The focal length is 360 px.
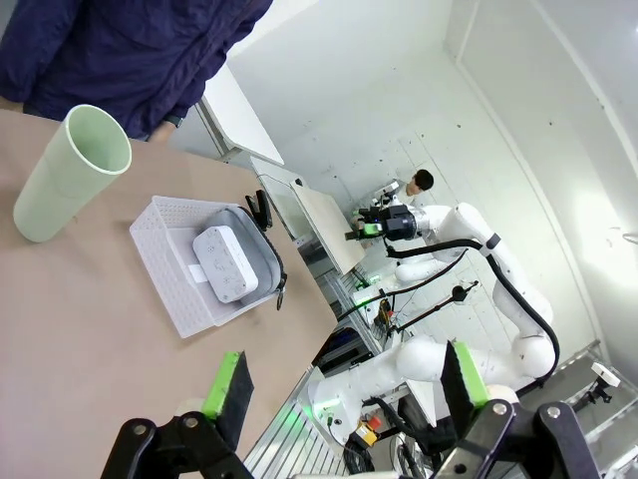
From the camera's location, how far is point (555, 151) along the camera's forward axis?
7.140ft

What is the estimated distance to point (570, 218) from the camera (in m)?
2.410

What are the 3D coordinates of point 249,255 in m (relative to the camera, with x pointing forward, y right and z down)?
(0.676, -0.146, -0.004)

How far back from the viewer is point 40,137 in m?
0.390

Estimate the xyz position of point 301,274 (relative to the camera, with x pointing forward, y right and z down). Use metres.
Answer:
(1.079, -0.075, 0.051)

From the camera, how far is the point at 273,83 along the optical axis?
216.5 centimetres

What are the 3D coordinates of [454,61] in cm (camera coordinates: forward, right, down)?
(280.9, 116.4, -179.2)

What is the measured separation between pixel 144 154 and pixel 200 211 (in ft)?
0.612

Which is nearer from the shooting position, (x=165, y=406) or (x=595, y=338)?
(x=165, y=406)

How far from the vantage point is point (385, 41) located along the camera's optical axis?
2.324 metres

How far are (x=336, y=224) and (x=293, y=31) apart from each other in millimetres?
1198

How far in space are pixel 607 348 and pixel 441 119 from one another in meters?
2.623

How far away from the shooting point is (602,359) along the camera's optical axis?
257.0 cm

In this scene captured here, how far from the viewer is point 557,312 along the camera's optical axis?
2766 mm

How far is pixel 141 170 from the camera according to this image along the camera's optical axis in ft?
1.989

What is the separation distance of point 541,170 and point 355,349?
206.6 centimetres

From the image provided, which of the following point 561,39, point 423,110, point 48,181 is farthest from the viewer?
point 423,110

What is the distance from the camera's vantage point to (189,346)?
50.1 cm

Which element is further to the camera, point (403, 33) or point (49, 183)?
point (403, 33)

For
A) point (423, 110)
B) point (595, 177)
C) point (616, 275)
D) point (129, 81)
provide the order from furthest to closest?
point (423, 110)
point (616, 275)
point (595, 177)
point (129, 81)

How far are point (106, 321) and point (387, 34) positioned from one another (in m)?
2.617

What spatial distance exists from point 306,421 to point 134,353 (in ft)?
2.032

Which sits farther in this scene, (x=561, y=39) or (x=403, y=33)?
(x=403, y=33)
